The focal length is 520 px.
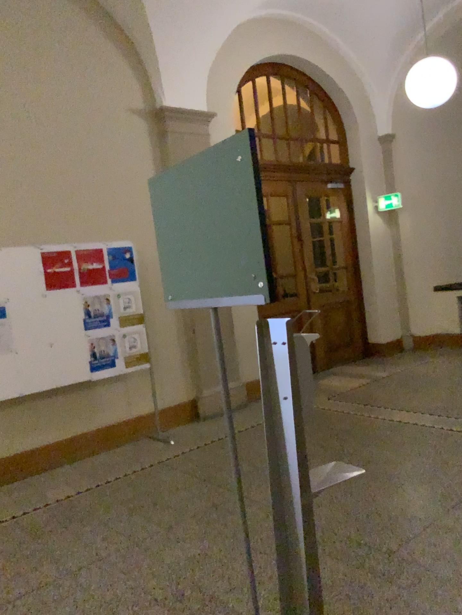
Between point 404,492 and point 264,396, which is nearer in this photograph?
point 264,396

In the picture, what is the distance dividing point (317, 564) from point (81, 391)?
10.8 feet

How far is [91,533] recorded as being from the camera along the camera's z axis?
3.18 m

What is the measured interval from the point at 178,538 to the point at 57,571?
670 mm

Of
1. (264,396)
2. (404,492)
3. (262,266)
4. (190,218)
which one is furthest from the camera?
(404,492)

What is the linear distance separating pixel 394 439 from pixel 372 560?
1697 mm

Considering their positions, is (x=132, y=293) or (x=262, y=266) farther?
(x=132, y=293)

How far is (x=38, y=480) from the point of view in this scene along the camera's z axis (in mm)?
4184

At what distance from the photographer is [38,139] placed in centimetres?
466

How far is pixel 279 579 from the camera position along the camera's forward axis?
2.27 meters

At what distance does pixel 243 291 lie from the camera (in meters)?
1.25

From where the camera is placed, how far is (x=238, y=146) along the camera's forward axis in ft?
3.99

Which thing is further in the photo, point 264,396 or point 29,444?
point 29,444

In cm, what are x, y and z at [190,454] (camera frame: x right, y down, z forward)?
(-34, 131, 439)

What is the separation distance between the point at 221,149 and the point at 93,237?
3.84 m

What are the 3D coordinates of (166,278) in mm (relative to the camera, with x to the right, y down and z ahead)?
(-194, -67, 1563)

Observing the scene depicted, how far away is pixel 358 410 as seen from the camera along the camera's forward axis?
4938mm

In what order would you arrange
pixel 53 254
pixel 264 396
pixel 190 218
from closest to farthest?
pixel 190 218, pixel 264 396, pixel 53 254

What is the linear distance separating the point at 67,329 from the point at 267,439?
321 centimetres

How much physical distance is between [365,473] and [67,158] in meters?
3.80

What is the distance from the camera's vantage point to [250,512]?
3.08 m

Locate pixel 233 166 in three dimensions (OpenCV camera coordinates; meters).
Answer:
(0.01, -0.32, 1.22)

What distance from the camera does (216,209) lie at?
50.9 inches
